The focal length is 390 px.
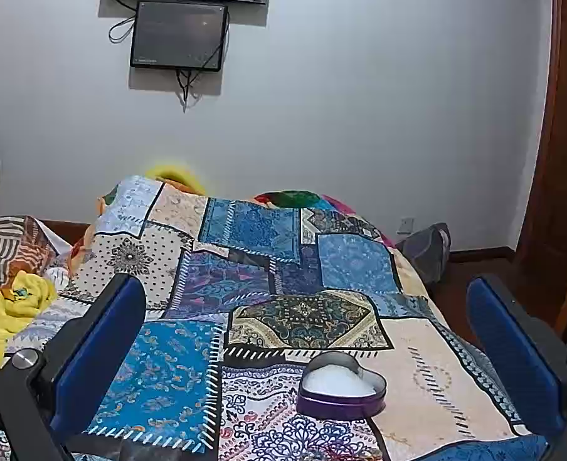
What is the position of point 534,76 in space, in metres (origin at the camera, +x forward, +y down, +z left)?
(1.849, -0.887, -1.532)

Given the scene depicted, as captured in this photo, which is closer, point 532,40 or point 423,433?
point 423,433

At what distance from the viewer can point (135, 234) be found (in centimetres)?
82.9

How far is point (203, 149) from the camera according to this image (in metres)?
1.66

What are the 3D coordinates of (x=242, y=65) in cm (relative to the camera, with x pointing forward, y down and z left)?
(155.5, -70.7, 18.5)

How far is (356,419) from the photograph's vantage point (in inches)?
15.38

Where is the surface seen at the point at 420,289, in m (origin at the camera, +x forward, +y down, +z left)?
(0.951, 0.161, -0.350)

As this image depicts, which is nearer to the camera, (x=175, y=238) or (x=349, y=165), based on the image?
(x=175, y=238)

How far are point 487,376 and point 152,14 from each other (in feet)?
5.30

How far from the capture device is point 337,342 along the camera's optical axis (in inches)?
21.19

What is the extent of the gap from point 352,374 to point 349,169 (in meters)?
1.49

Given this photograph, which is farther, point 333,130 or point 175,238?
point 333,130

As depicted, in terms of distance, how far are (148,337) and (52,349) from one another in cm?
46.5

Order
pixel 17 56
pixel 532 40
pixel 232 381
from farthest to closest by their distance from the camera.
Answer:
1. pixel 532 40
2. pixel 17 56
3. pixel 232 381

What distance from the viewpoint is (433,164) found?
1919 mm

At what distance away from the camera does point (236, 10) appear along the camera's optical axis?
1456 mm

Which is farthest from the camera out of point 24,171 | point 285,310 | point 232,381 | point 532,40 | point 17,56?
point 532,40

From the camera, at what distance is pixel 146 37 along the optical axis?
1.36 metres

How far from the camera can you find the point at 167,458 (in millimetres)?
324

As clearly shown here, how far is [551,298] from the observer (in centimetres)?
175.5

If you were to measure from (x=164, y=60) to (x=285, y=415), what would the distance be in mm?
1437

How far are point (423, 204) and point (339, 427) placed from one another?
1.80 m

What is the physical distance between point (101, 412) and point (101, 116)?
1477mm
